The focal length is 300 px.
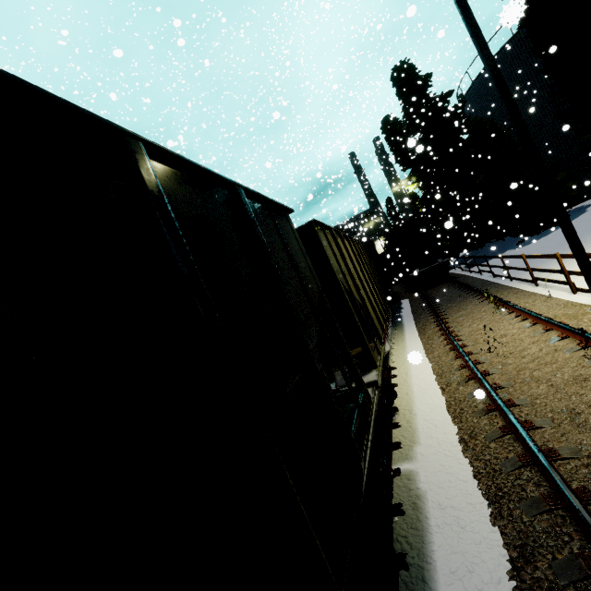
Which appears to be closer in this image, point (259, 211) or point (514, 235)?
point (259, 211)

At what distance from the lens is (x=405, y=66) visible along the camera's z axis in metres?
21.3

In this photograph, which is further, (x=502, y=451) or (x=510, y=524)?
(x=502, y=451)

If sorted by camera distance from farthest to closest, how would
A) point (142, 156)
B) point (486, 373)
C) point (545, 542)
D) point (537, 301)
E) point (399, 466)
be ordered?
point (537, 301)
point (486, 373)
point (399, 466)
point (545, 542)
point (142, 156)

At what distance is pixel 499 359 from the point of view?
6797mm

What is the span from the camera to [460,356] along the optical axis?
7.75 meters

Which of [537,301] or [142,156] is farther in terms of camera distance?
[537,301]

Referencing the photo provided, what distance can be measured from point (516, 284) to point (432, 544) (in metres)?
13.1

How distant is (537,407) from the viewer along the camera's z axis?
15.5 ft

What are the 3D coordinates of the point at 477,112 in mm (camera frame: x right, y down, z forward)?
(15121, -15198, 24500)

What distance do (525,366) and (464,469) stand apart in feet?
10.2

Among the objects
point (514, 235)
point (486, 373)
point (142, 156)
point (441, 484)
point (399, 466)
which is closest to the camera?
point (142, 156)

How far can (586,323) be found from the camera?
6.62 metres

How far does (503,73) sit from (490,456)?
89.5 feet

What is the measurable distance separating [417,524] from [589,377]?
389 centimetres

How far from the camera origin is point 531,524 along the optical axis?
122 inches

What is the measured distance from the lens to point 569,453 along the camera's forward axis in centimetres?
365

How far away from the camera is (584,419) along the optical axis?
410 cm

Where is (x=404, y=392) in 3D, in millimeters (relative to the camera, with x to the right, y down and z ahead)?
(2633, 2364, 7172)

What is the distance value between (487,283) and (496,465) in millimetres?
13946

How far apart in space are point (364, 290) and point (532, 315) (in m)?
4.74

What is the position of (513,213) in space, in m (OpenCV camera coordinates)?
(14.80, -5.54, 20.03)

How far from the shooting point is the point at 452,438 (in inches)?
197
